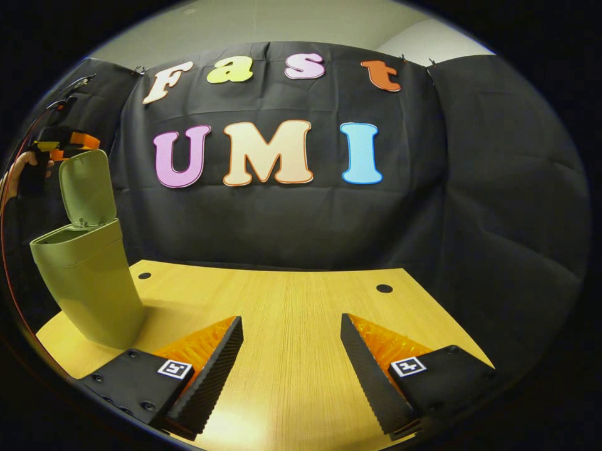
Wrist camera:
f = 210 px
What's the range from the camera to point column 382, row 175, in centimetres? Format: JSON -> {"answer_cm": 78}
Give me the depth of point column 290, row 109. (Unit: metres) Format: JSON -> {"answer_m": 0.74}
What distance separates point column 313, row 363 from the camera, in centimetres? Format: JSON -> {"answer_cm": 29}
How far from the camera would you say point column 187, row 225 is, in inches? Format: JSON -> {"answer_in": 31}
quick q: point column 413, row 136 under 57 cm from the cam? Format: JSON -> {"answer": false}
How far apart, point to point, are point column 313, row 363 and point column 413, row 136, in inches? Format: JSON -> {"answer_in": 40}
